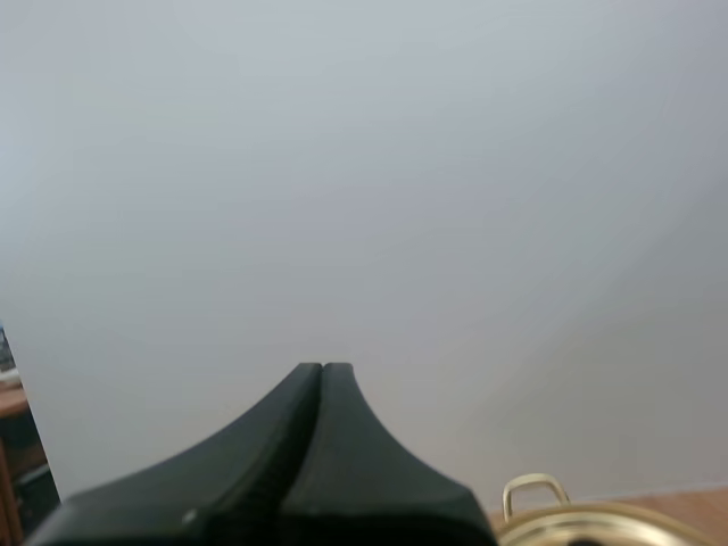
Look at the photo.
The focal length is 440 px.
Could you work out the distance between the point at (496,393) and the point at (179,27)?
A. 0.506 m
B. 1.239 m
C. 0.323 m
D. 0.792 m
A
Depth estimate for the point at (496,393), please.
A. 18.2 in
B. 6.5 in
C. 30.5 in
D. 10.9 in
A
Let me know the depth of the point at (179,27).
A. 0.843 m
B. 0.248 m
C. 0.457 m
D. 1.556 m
C
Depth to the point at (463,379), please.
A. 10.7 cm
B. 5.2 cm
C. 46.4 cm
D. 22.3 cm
C
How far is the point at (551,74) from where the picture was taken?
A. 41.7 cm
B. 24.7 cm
A
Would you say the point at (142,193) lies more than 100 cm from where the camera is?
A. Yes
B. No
B
